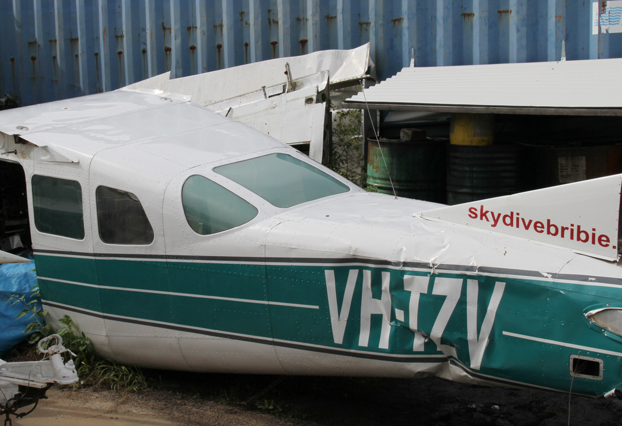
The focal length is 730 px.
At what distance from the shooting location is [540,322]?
365cm

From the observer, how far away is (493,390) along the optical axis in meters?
5.31

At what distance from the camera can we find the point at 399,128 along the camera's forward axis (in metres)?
7.95

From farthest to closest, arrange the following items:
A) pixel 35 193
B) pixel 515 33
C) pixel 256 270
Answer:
pixel 515 33 → pixel 35 193 → pixel 256 270

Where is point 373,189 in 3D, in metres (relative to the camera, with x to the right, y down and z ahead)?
(0.61, -0.23, 7.26)

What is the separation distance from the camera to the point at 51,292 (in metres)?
5.26

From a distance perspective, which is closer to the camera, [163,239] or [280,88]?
[163,239]

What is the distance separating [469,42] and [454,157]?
4.85 ft

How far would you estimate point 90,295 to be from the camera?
5.02 m

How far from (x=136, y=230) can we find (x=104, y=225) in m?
0.26

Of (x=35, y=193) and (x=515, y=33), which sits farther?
(x=515, y=33)

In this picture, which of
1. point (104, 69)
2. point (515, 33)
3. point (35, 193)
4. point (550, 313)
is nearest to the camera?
point (550, 313)

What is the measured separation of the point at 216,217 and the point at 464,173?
2848 mm

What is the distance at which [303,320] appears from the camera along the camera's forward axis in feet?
14.0

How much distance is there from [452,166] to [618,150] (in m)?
1.39

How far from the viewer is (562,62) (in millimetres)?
6889

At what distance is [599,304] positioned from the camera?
11.6ft

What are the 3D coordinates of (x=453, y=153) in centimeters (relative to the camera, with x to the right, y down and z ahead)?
(128, -53, 670)

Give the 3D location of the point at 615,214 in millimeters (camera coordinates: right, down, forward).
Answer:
(1513, 11, 3734)

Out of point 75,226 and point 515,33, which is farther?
point 515,33

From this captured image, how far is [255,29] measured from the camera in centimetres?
869

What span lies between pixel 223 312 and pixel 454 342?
1458mm

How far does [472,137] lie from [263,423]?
10.8ft
